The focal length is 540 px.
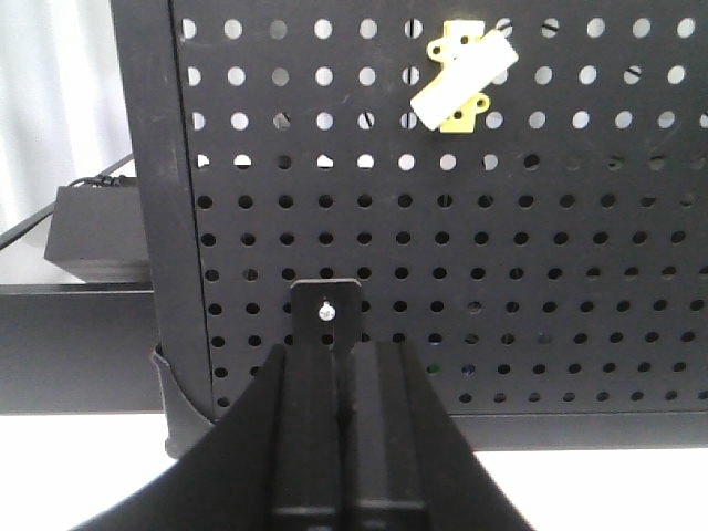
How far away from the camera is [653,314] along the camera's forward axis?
0.773ft

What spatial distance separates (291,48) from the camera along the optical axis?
0.637 feet

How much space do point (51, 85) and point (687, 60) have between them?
3.161ft

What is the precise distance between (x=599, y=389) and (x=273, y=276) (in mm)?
156

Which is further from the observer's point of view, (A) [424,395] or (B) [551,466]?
(B) [551,466]

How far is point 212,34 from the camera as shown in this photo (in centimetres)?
19.3

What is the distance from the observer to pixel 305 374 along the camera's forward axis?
0.095 metres

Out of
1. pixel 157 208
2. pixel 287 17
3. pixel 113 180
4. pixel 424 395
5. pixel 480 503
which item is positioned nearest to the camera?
pixel 480 503

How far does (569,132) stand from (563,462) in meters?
0.156

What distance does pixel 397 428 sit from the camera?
0.080 metres

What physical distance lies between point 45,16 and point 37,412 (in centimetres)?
80.0

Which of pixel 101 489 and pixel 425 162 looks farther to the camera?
pixel 101 489

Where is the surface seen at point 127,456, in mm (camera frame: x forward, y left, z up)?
(267, 103, -104)

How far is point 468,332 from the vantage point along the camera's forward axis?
0.238 m

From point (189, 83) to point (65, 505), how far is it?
0.196m

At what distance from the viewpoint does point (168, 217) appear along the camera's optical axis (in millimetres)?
217

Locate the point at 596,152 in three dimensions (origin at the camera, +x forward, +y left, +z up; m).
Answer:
(0.208, -0.096, 0.034)

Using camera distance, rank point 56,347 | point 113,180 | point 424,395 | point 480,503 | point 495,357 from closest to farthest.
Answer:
point 480,503
point 424,395
point 495,357
point 56,347
point 113,180

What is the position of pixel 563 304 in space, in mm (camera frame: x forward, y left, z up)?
(233, -94, -27)

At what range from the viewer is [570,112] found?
0.202 m

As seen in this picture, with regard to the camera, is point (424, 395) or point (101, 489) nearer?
point (424, 395)

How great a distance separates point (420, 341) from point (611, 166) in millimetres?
104

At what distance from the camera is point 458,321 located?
0.775ft
